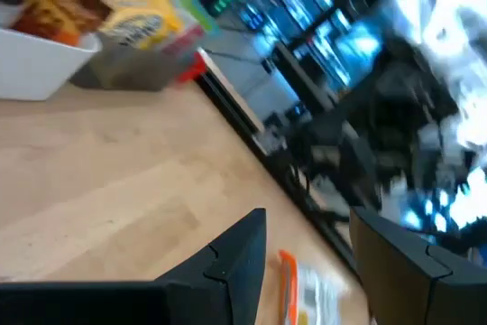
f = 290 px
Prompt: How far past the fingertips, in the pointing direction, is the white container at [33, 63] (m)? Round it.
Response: 0.17

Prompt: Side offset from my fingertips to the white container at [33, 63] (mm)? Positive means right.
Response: -221

